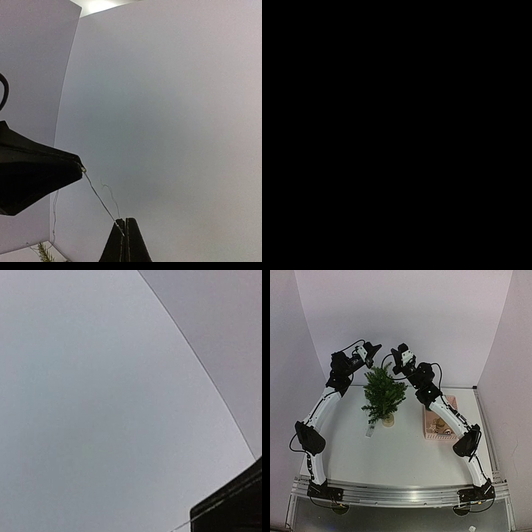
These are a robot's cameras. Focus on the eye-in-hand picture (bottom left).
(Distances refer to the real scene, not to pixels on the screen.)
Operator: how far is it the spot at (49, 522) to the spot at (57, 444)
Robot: The spot at (49, 522) and the spot at (57, 444) sit about 4.4 inches from each other.
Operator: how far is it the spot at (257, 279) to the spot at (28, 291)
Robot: The spot at (257, 279) and the spot at (28, 291) sit about 18.3 inches from each other.
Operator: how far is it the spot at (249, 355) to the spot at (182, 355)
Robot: The spot at (249, 355) and the spot at (182, 355) sit about 6.2 inches from each other.
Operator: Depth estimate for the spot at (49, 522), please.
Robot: The range from the camera to the spot at (49, 522) is 15.0 inches.
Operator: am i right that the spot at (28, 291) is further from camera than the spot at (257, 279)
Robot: No.
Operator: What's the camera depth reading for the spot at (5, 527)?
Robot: The camera sees the spot at (5, 527) at a depth of 13.5 inches.
